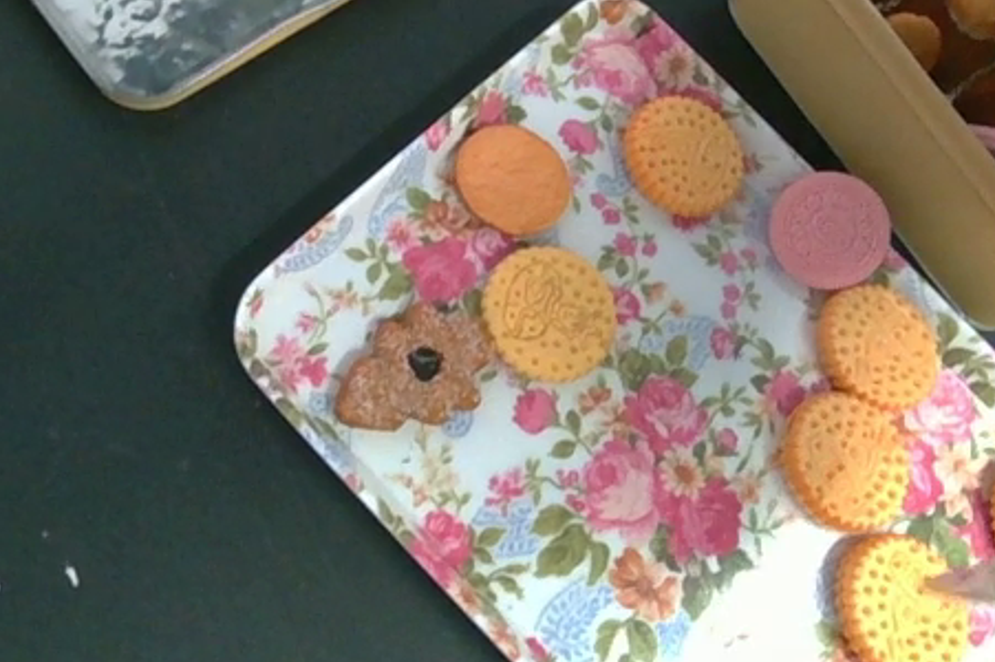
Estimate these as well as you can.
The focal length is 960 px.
Rotate this picture by 180°. Which side is the orange swirl cookie seen at [548, 303] on relative to the pink cookie seen at [826, 230], left or right?
Right
Which direction, left or right, is a sideways-moving arm going if it passes over the pink cookie seen at [826, 230] before the orange swirl cookie seen at [548, 303]?
Left
